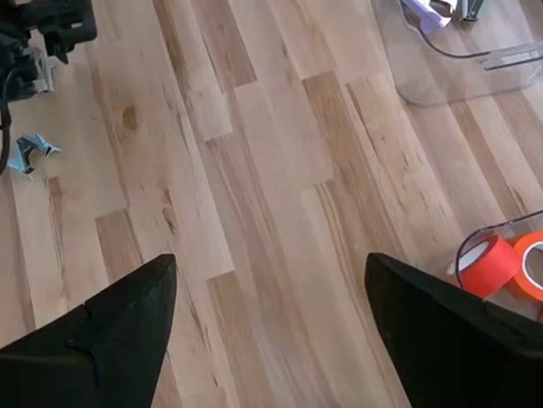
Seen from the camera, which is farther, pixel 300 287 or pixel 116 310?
pixel 300 287

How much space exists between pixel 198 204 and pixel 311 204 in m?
0.118

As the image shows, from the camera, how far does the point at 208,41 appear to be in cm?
44.7

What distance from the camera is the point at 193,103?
43.0 centimetres

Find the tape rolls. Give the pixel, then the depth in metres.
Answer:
(541,267), 0.372 metres

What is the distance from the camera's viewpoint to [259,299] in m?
0.380

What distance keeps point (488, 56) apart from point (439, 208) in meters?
0.145

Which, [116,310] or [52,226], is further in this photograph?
[52,226]

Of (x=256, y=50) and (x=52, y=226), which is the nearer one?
(x=52, y=226)

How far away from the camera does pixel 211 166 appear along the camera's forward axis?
0.412 m

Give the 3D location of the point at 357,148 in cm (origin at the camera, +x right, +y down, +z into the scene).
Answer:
(8.9, -5.8, 41.0)

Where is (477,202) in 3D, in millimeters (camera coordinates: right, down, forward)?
(202, -1, 392)

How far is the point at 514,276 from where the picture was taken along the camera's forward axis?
34.7 centimetres

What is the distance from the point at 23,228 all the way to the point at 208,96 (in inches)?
10.12

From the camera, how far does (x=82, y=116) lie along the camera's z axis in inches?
17.05

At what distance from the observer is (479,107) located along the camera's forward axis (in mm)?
414

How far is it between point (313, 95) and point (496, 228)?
22.6cm

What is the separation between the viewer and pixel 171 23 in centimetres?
45.5
